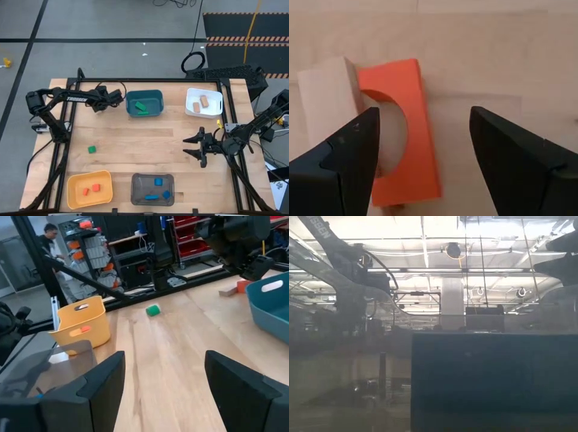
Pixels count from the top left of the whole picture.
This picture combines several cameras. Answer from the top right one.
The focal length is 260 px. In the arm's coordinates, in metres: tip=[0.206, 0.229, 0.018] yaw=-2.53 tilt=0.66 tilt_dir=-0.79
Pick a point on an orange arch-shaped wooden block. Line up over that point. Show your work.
Orange arch-shaped wooden block: pixel (419, 133)
Spot straight below the gripper: (422, 121)
Gap right in the picture ≈ -0.001 m
Gap up in the picture ≈ -0.005 m
Picture right, in the arm's axes = (cos(yaw), sin(yaw)) = (cos(-2.53), sin(-2.53)) = (-0.819, -0.574)
Picture up, in the arm's axes = (-sin(yaw), cos(yaw)) = (0.574, -0.819)
Move = gap right × picture right + gap up × picture up = -0.001 × (-0.819, -0.574) + (-0.005) × (0.574, -0.819) = (-0.002, 0.005) m
New position = tip + move = (0.206, 0.229) + (-0.002, 0.005) = (0.204, 0.234) m
Distance to move = √((-0.002)² + 0.005²) = 0.005 m
Already lined up (within 0.02 m)? 0.005 < 0.02, so yes
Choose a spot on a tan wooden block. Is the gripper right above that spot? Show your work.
Tan wooden block: pixel (328, 99)
Spot straight below the gripper: (422, 121)
Gap right in the picture ≈ -0.049 m
Gap up in the picture ≈ 0.014 m
Picture right, in the arm's axes = (cos(yaw), sin(yaw)) = (cos(-2.53), sin(-2.53)) = (-0.819, -0.574)
Picture up, in the arm's axes = (-sin(yaw), cos(yaw)) = (0.574, -0.819)
Move = gap right × picture right + gap up × picture up = -0.049 × (-0.819, -0.574) + 0.014 × (0.574, -0.819) = (0.048, 0.017) m
New position = tip + move = (0.206, 0.229) + (0.048, 0.017) = (0.254, 0.246) m
Distance to move = √(0.048² + 0.017²) = 0.051 m
Lined up (within 0.02 m)? 0.051 ≥ 0.02, so no
